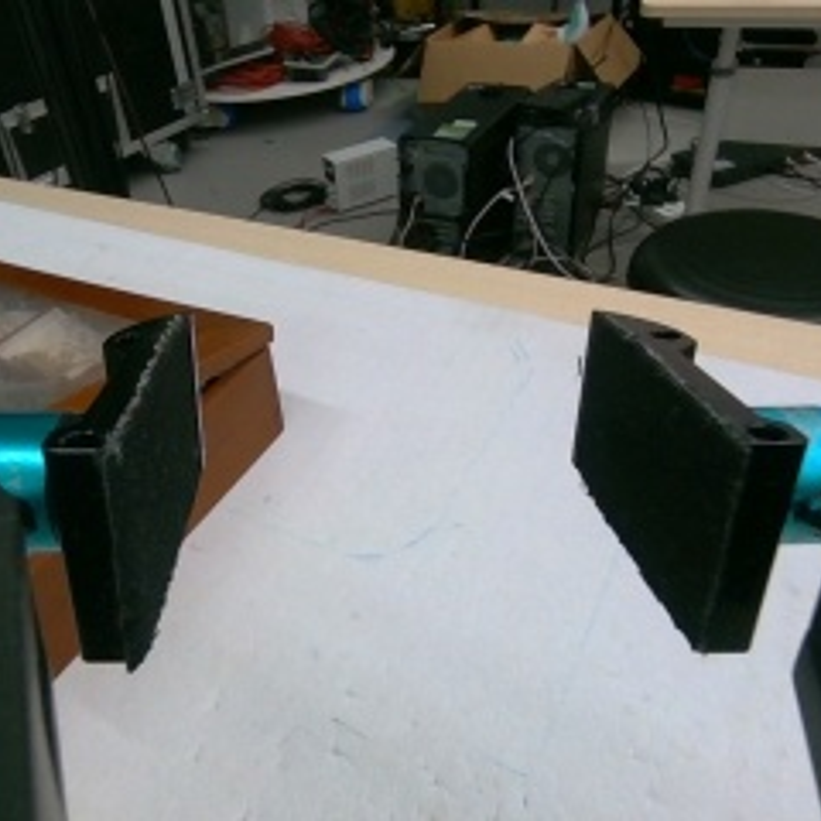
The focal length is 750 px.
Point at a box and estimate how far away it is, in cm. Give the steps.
Location: (504, 49)
Opposite edges: (422, 62), (629, 42)
Span in pixels = √((629 - 422)² + (62 - 42)²) = 208 px
Actual span ≈ 69.6 cm
Depth = focal length × actual span / span in pixels = 750 × 69.6 / 208 = 251.0 cm
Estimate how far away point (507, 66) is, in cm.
236.5
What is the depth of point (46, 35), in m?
1.366
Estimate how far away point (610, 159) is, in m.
2.249
